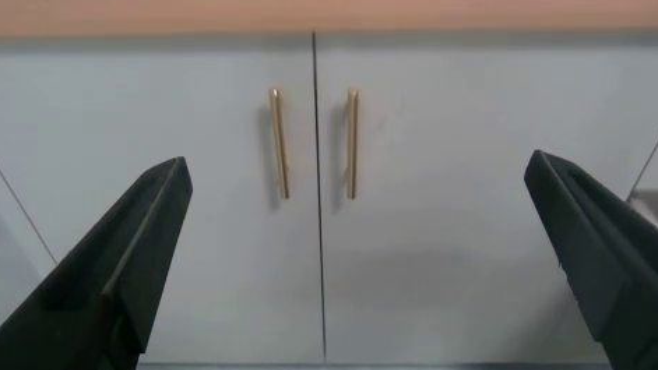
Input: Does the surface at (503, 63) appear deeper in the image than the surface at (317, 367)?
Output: No
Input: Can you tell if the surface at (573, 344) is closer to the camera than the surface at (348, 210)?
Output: No
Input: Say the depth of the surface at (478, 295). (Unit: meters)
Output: 0.713
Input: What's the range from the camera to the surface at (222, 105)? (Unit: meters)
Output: 0.470
